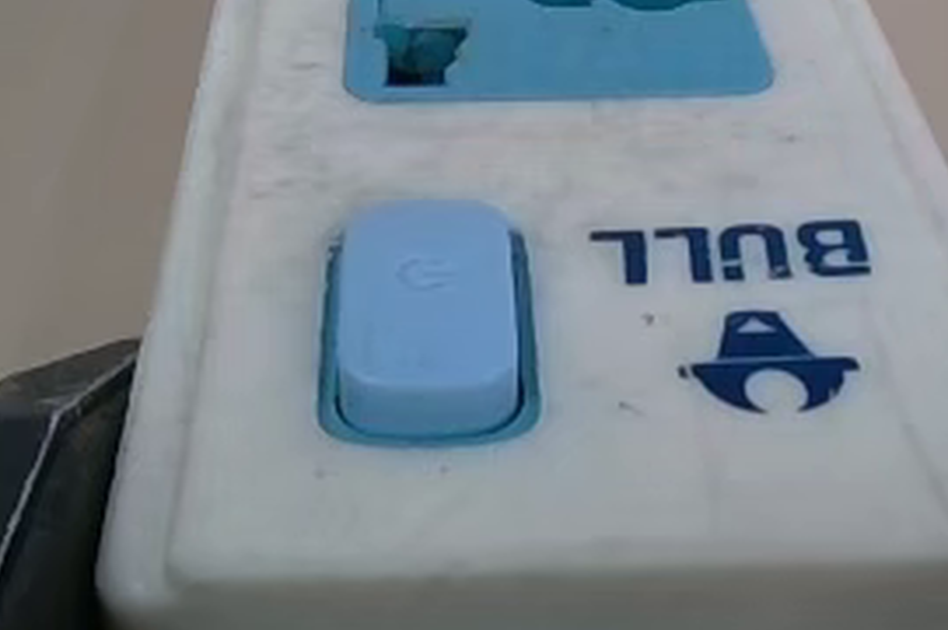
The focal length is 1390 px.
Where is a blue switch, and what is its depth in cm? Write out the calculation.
Pixel: (418, 320)
Edges: (327, 322), (529, 322)
Apparent size = 529 − 327 = 202 px
Physical size ≈ 1.2 cm
Distance = focal length × physical size / apparent size = 1390 × 1.2 / 202 = 8.3 cm
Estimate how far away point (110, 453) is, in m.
0.079
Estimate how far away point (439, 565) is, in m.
0.070
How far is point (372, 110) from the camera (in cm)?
10.1
